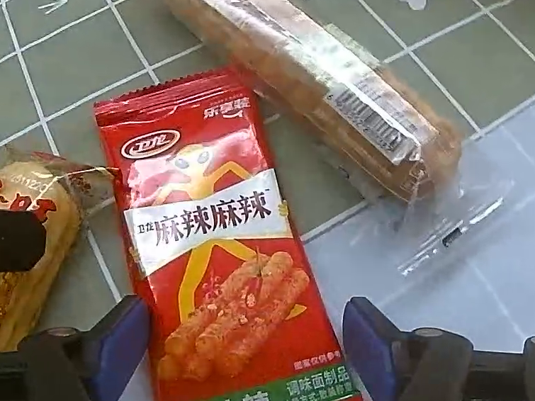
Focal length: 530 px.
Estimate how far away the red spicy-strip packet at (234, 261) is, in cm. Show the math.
Actual span ≈ 5.6 cm
Endpoints: (136, 289), (300, 243)
Apparent span = √((300 - 136)² + (289 - 243)²) = 170 px
Depth = focal length × actual span / apparent span = 530 × 5.6 / 170 = 17.5 cm
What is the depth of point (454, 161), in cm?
16.5
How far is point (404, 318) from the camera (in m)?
0.168
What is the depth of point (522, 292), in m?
0.167
